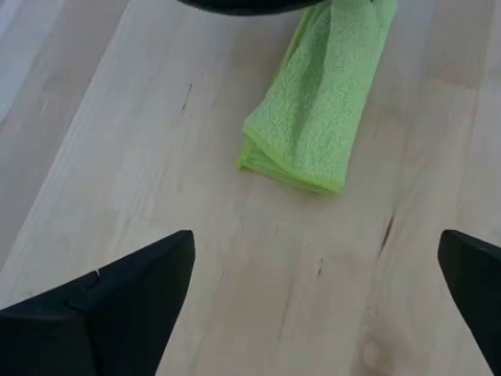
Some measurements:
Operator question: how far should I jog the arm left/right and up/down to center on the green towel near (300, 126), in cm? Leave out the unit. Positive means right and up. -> (0.0, 2.1)
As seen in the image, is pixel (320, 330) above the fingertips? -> no
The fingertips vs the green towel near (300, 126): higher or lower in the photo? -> lower
